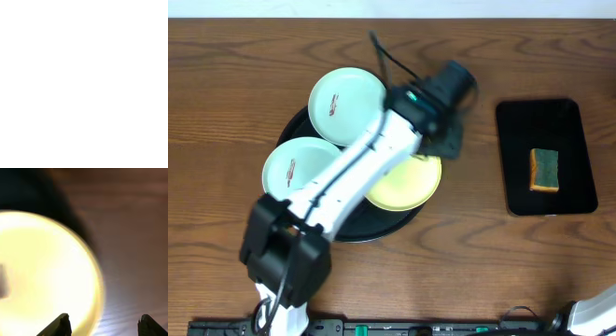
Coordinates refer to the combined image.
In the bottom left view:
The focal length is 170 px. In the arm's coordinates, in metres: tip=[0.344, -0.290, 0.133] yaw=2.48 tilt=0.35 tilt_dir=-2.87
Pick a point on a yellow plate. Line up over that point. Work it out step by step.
Yellow plate: at (14, 283)
Where the gripper would land: (84, 274)
Gap right in the image ≈ -0.082 m
Gap up in the image ≈ -0.012 m
Image right, in the arm's axes = (cos(yaw), sin(yaw)) = (cos(2.48), sin(2.48)) = (-0.789, 0.614)
Image up, in the arm's axes = (-sin(yaw), cos(yaw)) = (-0.614, -0.789)
Move = gap right × image right + gap up × image up = -0.082 × (-0.789, 0.614) + (-0.012) × (-0.614, -0.789) = (0.072, -0.041) m
New position = tip + move = (0.344, -0.290) + (0.072, -0.041) = (0.416, -0.331) m
Distance to move = √(0.072² + (-0.041)²) = 0.083 m
Lined up already (within 0.02 m)? 0.083 ≥ 0.02, so no
